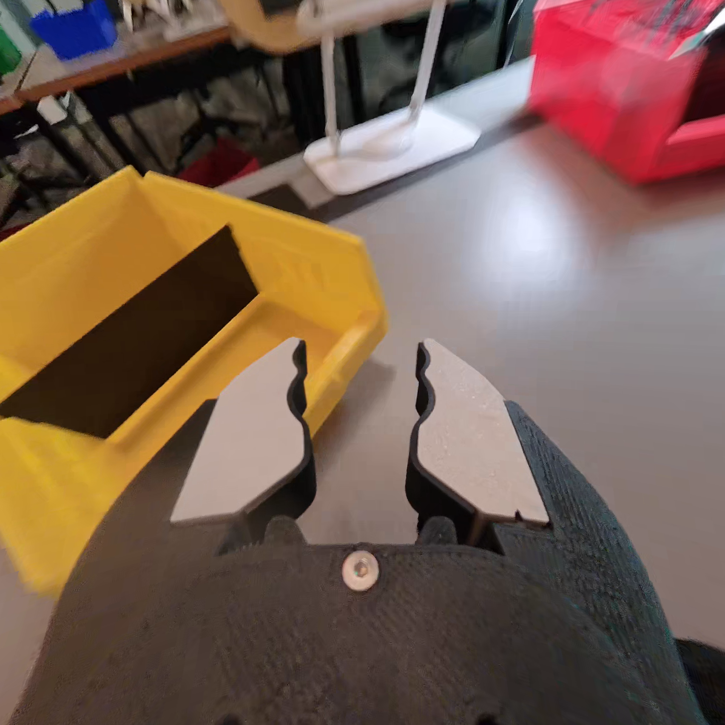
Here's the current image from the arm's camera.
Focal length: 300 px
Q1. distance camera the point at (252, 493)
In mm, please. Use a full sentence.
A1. The distance from the camera to the point at (252, 493) is 65 millimetres.

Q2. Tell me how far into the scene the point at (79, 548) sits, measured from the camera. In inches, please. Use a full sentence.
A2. The point at (79, 548) sits 5.4 inches from the camera.

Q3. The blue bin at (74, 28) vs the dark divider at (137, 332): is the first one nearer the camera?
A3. No

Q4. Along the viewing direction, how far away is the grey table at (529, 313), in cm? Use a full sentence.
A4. The z-distance from the camera to the grey table at (529, 313) is 26.1 centimetres.

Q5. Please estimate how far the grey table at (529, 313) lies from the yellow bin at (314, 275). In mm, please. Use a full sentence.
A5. The distance of the grey table at (529, 313) from the yellow bin at (314, 275) is about 184 millimetres.

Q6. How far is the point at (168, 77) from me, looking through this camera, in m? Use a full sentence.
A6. From the viewpoint of this photo, the point at (168, 77) is 1.130 metres away.

